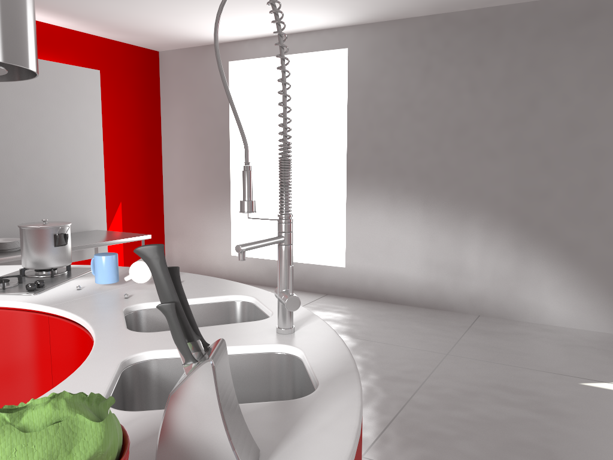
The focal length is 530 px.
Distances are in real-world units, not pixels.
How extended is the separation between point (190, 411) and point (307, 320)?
2.61 feet

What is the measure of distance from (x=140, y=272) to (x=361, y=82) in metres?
3.63

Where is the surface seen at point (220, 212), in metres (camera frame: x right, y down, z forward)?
(-0.96, -0.19, 5.95)

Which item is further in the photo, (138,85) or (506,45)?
(138,85)

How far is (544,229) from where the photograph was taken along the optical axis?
14.2ft

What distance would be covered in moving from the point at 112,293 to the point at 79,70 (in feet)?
12.5

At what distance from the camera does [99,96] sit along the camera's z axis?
510 centimetres

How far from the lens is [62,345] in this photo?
1620 mm

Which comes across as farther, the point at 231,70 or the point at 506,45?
the point at 231,70

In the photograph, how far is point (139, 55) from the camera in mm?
5884

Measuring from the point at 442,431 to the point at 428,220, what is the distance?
2.46 metres

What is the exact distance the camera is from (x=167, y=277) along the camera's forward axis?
74 cm

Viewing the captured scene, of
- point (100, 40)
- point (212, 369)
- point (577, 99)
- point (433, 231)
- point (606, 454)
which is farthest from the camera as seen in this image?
point (100, 40)

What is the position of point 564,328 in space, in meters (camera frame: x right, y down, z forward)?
(2.09, 0.80, 4.31)

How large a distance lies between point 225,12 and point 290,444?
4349mm

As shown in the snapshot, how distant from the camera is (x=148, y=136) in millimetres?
6081

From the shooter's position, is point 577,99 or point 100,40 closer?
point 577,99

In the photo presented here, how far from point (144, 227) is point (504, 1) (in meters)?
4.32

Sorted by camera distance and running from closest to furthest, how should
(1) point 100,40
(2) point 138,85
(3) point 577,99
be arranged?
(3) point 577,99 → (1) point 100,40 → (2) point 138,85

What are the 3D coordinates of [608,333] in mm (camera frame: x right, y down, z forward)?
(2373, 816, 4170)

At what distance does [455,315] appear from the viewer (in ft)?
15.3

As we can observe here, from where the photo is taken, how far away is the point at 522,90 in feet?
14.1

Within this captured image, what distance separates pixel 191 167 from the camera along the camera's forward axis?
6087 millimetres
